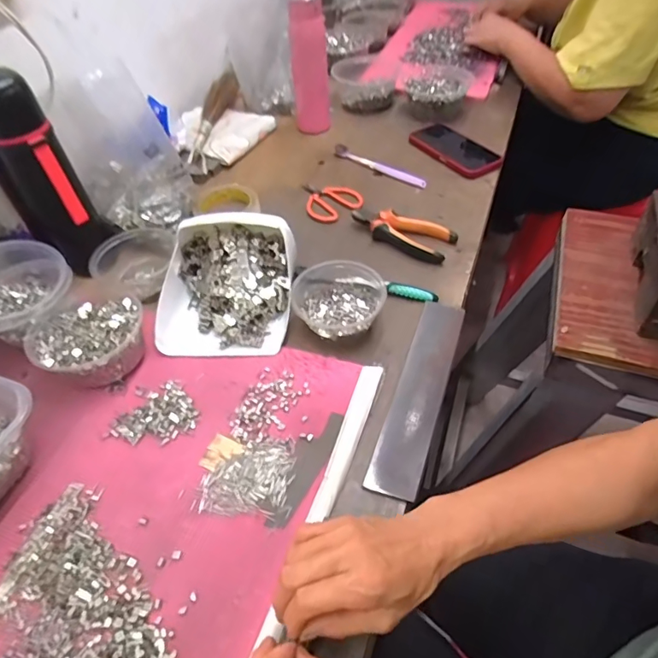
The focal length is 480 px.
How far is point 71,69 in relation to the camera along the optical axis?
70.8 centimetres

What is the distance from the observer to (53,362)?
0.489 meters

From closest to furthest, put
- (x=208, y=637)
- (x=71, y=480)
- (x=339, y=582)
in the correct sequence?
(x=339, y=582)
(x=208, y=637)
(x=71, y=480)

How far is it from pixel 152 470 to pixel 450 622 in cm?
36.9

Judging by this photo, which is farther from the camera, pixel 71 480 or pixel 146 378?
pixel 146 378

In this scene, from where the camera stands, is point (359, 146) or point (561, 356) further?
point (359, 146)

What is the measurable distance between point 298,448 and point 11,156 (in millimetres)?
444

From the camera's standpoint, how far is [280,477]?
0.447m

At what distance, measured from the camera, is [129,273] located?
0.649 m

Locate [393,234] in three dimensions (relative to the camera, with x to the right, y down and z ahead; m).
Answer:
(0.090, -0.130, 0.657)

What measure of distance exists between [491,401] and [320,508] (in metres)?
0.905

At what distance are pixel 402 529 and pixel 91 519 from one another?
0.905ft

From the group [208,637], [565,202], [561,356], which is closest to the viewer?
[208,637]

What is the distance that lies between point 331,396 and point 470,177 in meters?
0.472

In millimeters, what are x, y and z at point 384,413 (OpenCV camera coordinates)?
(57, 86, 490)

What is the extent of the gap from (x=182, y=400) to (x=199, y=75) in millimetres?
798

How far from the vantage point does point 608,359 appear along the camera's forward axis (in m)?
0.570

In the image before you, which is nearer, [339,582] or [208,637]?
[339,582]

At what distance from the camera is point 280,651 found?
31.9cm

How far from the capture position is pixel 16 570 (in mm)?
410

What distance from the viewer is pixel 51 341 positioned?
0.511 metres

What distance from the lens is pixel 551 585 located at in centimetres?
53.0

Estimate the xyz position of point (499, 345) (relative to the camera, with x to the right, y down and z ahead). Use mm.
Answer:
(374, 37, 1033)
